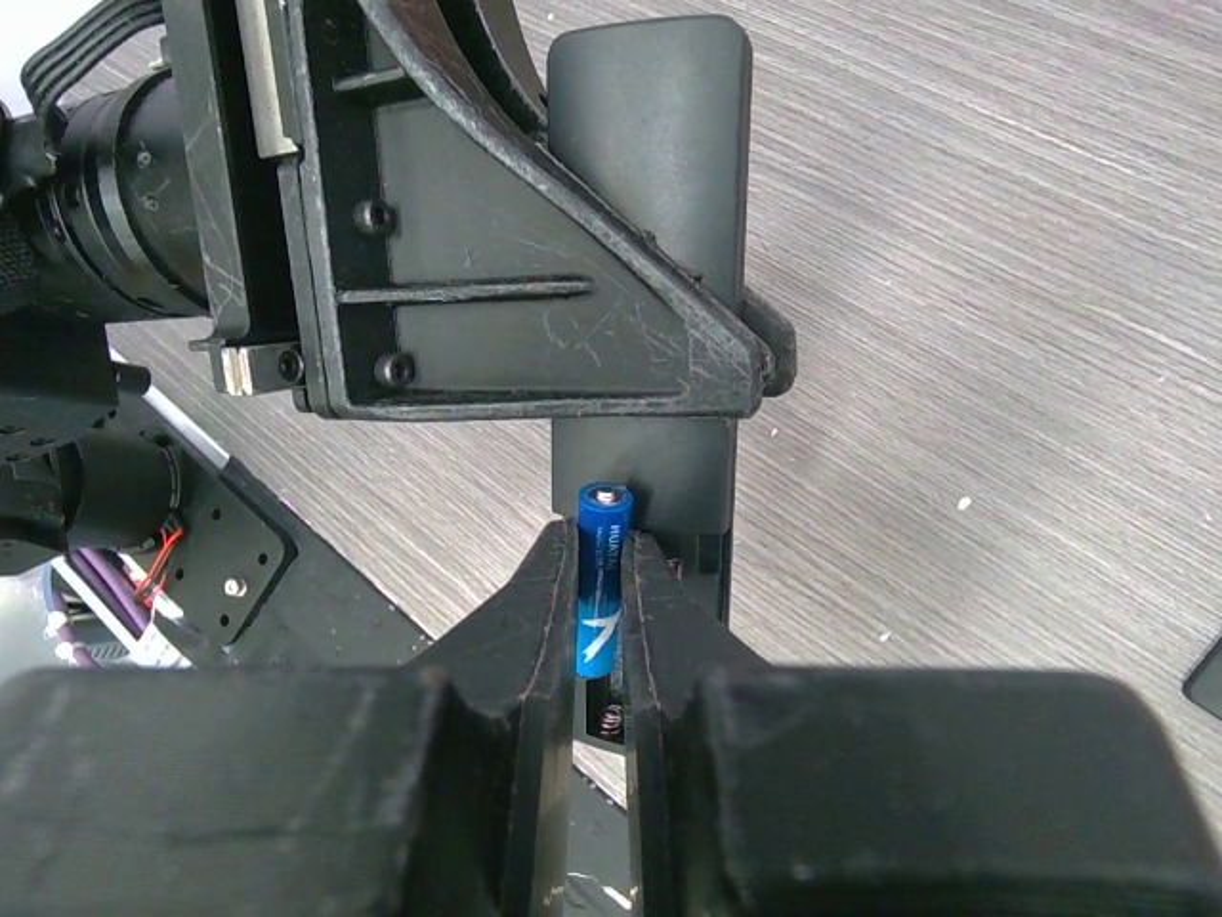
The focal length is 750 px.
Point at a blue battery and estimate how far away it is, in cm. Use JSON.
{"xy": [604, 505], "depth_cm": 13.9}
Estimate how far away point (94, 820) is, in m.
0.030
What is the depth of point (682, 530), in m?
0.148
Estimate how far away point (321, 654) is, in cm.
37.8
